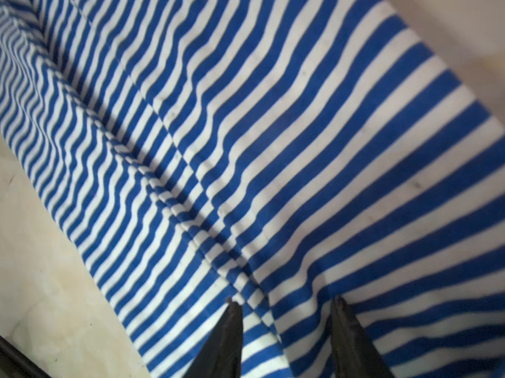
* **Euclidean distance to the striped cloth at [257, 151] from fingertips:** 0.060 m
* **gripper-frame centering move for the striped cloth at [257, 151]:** left: 0.010 m; up: 0.051 m
